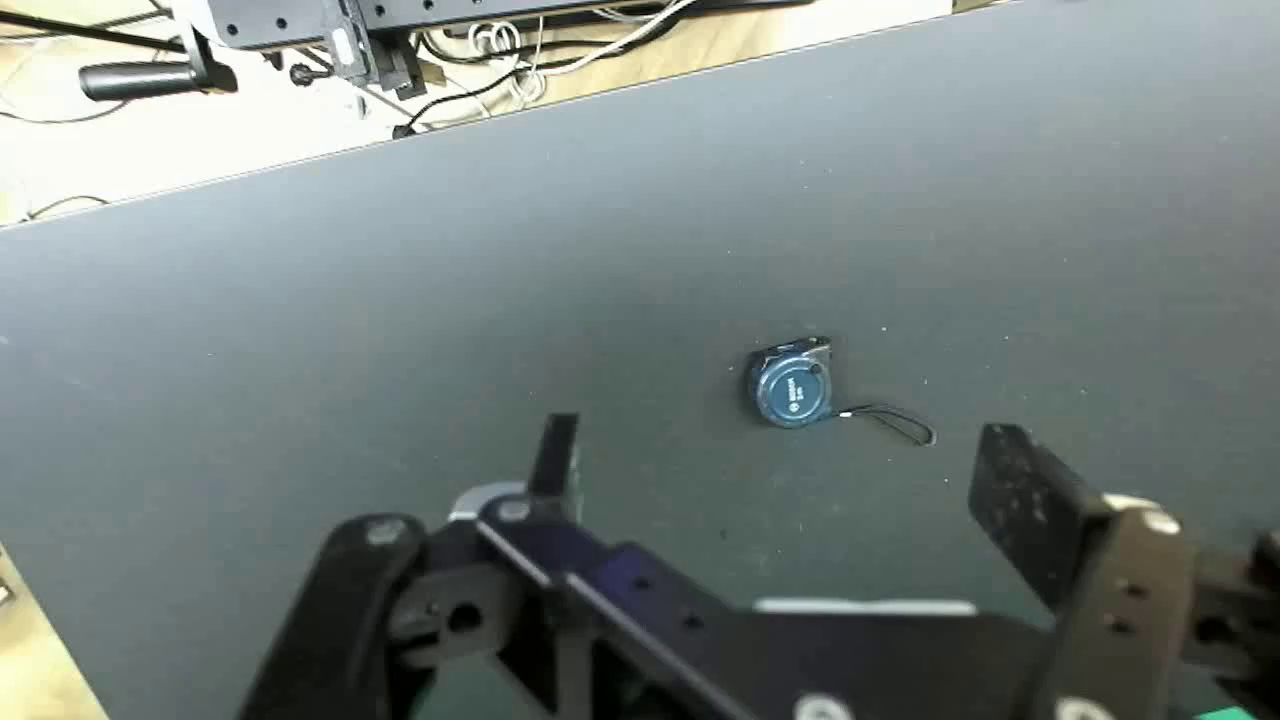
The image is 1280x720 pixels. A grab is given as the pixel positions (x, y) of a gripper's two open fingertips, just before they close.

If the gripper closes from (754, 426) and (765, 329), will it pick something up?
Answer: Yes

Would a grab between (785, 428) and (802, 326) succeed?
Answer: Yes

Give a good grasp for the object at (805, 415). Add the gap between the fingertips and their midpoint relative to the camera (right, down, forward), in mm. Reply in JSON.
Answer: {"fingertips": [[745, 410], [839, 342]], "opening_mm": 88, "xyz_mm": [113, 10, 561]}

